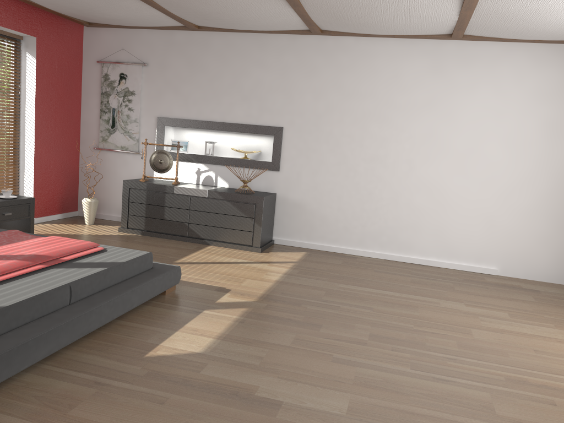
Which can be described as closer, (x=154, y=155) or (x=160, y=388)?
(x=160, y=388)

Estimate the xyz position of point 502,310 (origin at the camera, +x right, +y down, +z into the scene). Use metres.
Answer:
(1.80, 0.81, 4.00)

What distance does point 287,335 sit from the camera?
3081 millimetres

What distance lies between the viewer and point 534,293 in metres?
4.63

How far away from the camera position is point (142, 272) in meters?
3.49

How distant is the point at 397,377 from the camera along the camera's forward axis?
2.64 meters

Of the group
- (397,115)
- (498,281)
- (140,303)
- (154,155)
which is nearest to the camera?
(140,303)

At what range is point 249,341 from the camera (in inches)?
115

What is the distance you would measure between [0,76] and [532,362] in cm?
561

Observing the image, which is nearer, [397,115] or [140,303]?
[140,303]

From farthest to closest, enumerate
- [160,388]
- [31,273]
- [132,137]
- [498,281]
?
[132,137]
[498,281]
[31,273]
[160,388]

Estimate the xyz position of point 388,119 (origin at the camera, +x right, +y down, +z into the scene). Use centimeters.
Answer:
(116, -101, 533)

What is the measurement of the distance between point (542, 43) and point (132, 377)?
4.84m

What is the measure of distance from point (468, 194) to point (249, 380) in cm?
365

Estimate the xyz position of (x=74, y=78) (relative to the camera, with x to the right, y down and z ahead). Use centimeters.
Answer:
(-259, -166, 608)

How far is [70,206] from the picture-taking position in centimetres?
632

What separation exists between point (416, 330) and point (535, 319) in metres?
1.16

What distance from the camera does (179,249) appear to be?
510 cm

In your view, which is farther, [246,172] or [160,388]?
[246,172]

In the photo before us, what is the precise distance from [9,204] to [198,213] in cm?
184

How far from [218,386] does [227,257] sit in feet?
8.57

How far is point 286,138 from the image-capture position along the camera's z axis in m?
5.64

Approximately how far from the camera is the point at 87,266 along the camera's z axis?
10.2ft
